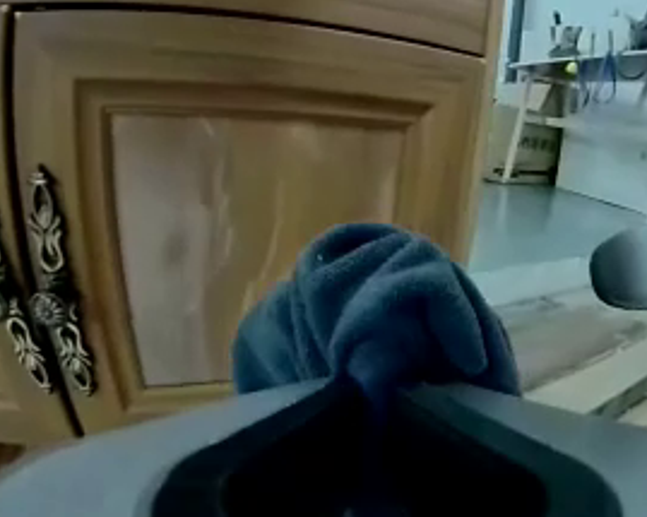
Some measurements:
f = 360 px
I'm trying to figure out if the spot at pixel (532,171) or the spot at pixel (551,203) is closer to the camera. Which? -> The spot at pixel (551,203)
I'm trying to figure out if the doors at pixel (217,203) or the spot at pixel (547,347) is closer to the camera. Which? -> The doors at pixel (217,203)
I'm trying to figure out if the spot at pixel (585,54) or the spot at pixel (58,270) is closer to the camera. Which? -> The spot at pixel (58,270)
How far from the camera would you say the spot at pixel (102,296) is? Roughly is fine. -> 8 inches
How far into the scene is the spot at pixel (313,61), counting from the camera? Roughly is fine. -> 7 inches
How far off is the doors at pixel (217,203) from the spot at pixel (585,54)? Roughly is fine. -> 74 inches
For the log: distance between the spot at pixel (58,270) and the spot at pixel (313,61)? Roughly is fine. -> 7 inches
